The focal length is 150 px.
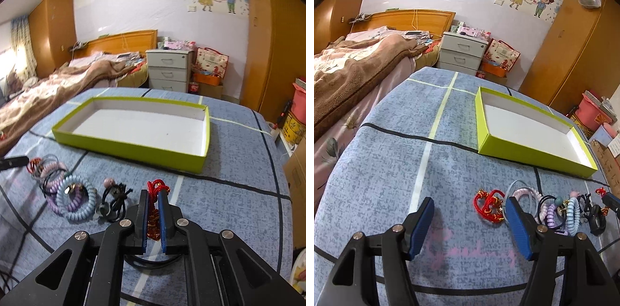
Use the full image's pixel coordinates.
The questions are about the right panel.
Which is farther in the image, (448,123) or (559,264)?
(448,123)

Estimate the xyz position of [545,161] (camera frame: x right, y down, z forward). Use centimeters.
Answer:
(11.7, 1.1, 19.4)

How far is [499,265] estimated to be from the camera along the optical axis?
0.103 metres

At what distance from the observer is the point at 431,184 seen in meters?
0.140

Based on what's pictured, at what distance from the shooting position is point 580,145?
0.283 meters

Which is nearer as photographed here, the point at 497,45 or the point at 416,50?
the point at 416,50

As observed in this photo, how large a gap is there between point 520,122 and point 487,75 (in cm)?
140.2

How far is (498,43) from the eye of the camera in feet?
3.921

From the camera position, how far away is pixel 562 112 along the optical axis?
3.313 ft

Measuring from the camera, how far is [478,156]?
18.5 cm

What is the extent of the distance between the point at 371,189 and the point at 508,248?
14.9 cm

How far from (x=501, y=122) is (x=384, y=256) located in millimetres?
253

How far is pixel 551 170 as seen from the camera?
211mm

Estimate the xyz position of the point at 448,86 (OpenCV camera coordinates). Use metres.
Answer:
(-0.040, -0.147, 0.295)

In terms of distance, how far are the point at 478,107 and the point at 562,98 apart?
1.085 m

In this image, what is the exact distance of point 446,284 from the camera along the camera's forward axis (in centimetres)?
8.2

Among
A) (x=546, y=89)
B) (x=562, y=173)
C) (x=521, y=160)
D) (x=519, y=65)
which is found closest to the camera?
(x=521, y=160)

